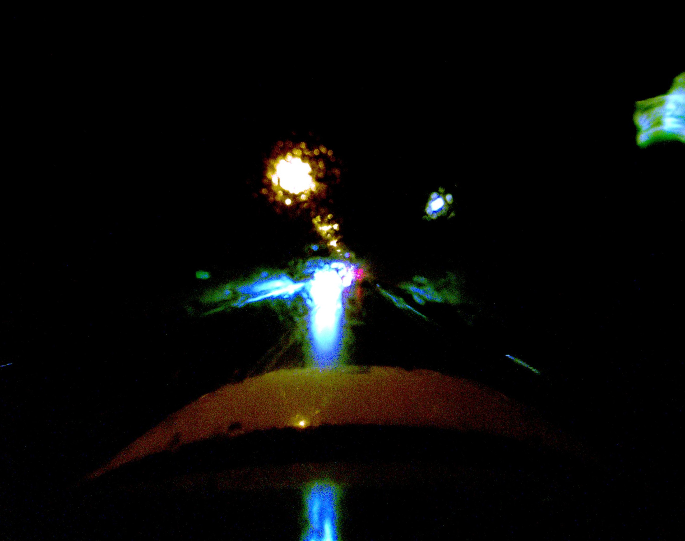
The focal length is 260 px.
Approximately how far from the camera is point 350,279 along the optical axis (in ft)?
87.1

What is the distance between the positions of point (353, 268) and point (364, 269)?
1.12 meters

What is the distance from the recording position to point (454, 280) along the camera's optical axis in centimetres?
939

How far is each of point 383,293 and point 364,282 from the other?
34.0ft

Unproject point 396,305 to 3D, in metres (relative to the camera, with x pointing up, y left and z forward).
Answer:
(-1.49, -2.01, 10.56)

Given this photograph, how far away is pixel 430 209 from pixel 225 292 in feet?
35.0

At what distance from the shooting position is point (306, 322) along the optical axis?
7516 mm

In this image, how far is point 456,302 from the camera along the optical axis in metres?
8.88

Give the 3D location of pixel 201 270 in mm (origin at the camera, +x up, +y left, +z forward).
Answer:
(-48, 6537, 11517)

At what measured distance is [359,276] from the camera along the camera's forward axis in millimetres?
26477

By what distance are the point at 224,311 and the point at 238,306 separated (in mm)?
1364

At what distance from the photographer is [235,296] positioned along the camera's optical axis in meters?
14.2

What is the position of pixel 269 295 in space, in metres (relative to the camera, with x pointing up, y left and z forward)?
(-1.64, 4.79, 15.89)

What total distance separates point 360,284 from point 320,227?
894 centimetres

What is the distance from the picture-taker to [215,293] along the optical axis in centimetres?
1238

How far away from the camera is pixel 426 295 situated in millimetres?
12308

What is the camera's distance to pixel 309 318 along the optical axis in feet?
27.1

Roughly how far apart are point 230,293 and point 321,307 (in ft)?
20.4
